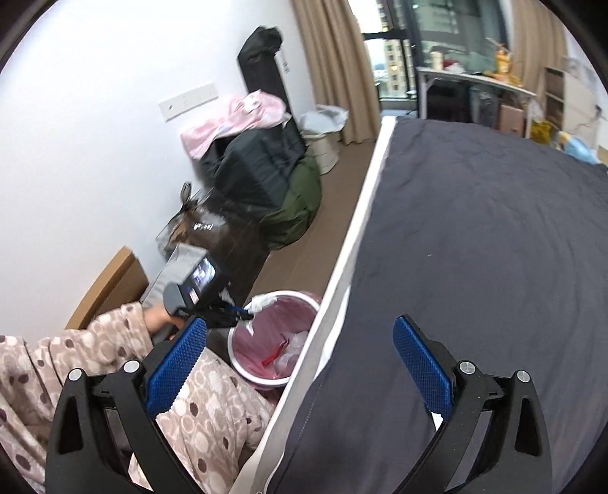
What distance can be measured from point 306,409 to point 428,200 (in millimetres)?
460

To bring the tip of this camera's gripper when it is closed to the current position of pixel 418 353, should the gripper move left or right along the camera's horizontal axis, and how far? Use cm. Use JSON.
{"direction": "right", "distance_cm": 4.7}

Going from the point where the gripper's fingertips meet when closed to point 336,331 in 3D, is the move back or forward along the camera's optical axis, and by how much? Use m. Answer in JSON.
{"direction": "forward", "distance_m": 0.149}

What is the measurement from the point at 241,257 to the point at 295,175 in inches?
18.47

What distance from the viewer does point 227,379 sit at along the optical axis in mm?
335

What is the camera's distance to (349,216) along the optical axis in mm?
1238

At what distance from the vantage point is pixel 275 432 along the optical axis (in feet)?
0.739

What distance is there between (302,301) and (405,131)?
2.389ft

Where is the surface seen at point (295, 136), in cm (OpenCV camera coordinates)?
(-2.4, -64.4, 115.7)

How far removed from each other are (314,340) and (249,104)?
931mm

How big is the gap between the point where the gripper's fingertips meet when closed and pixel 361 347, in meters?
0.170

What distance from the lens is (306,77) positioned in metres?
1.599

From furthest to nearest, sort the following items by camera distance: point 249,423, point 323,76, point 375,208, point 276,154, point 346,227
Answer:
point 323,76, point 346,227, point 276,154, point 375,208, point 249,423

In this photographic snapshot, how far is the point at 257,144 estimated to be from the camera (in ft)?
2.789

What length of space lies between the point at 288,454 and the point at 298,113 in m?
1.865

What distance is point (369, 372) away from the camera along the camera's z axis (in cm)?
24.2

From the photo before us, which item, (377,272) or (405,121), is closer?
(377,272)

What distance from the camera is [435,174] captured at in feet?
1.696

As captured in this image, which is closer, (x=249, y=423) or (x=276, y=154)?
(x=249, y=423)

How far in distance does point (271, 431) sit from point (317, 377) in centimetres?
9.8

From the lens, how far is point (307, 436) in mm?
194

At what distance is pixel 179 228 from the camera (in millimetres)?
770

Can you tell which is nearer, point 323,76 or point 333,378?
point 333,378

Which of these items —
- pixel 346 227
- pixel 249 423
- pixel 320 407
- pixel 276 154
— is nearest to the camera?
pixel 320 407

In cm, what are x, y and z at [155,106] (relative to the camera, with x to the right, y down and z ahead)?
(-54.6, -56.1, 62.5)

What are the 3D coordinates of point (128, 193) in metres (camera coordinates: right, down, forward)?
(-0.595, -0.213, 0.632)

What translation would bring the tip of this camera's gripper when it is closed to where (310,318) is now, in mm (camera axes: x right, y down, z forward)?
(29, 138, 503)
